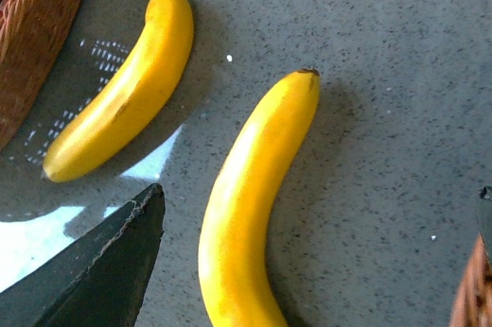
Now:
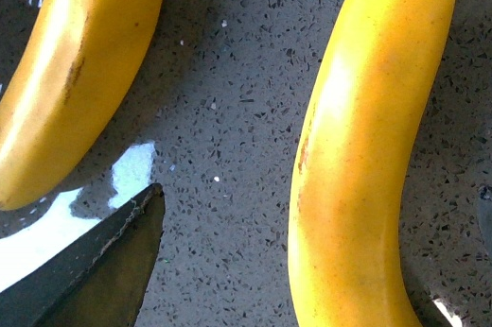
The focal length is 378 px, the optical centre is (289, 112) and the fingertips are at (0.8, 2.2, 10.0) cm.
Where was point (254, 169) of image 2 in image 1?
[202, 184]
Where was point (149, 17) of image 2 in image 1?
[169, 89]
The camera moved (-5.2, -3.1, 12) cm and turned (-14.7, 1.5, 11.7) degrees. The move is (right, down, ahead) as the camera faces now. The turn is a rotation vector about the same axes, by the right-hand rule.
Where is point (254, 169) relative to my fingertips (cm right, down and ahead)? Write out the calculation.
In image 1: (202, 184)
Lens distortion: small
Without the rotation = (202, 184) rotated by (14.7, -1.5, -11.7) degrees = (200, 104)
Disparity in y = 104 − 169 = -65 px
Pixels from centre = 104 − 112 = -8 px
Depth = (focal length × move down − pixels from centre × move ahead) ÷ disparity = (378 × (-3.1) − (-8) × 12) ÷ (-65) = (-1171.8 − (-96)) ÷ (-65) = -1075.8 ÷ (-65) = 16.6 cm
Right of the camera = (x − centre x) × depth ÷ focal length = (254 − 289) × 16.6 ÷ 378 = -1.5 cm
Down from the camera = (y − centre y) × depth ÷ focal length = (169 − 112) × 16.6 ÷ 378 = 2.5 cm
From the fingertips = (right, down, depth) − fingertips = (-1.5, 2.5, 16.6) − (0.8, 2.2, 10.0) = (-2.3, 0.3, 6.6) cm
Between the fingers? no
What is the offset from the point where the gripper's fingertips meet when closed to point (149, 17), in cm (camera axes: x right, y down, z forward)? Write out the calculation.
In image 1: (169, 89)
Lens distortion: small
Without the rotation = (169, 89) rotated by (14.7, -1.5, -11.7) degrees = (140, 16)
Disparity in x = 140 − 149 = -9 px, too small to triangulate
Depth by eye ≈ 15.8 cm
Right of the camera = (x − centre x) × depth ÷ focal length = (149 − 289) × 15.8 ÷ 378 = -5.9 cm
Down from the camera = (y − centre y) × depth ÷ focal length = (17 − 112) × 15.8 ÷ 378 = -4.0 cm
From the fingertips = (right, down, depth) − fingertips = (-5.9, -4.0, 15.8) − (0.8, 2.2, 10.0) = (-6.7, -6.2, 5.8) cm
Between the fingers? no
